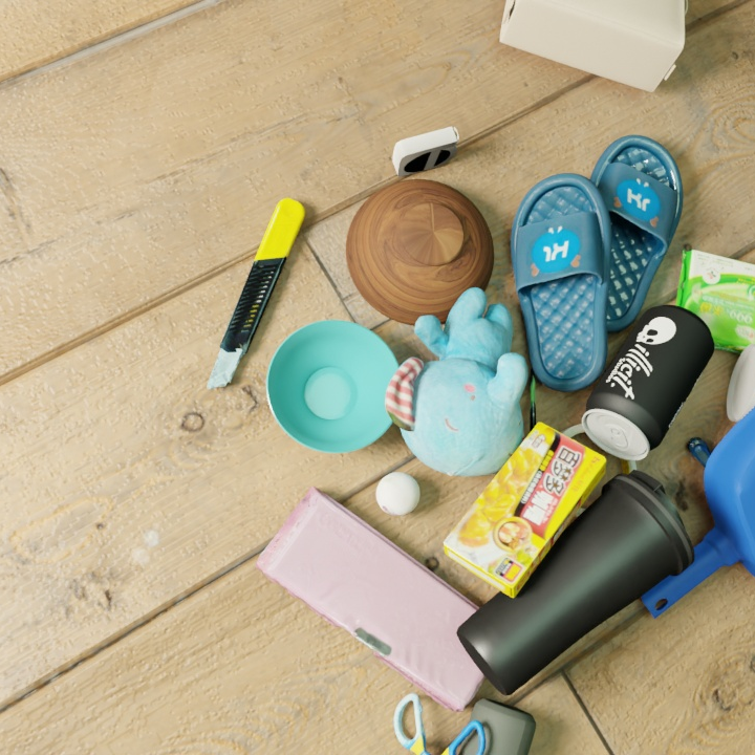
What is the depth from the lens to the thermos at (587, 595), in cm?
86.2
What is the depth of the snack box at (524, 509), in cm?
85.4
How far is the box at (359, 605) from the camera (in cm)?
87.4
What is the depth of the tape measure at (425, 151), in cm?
93.7
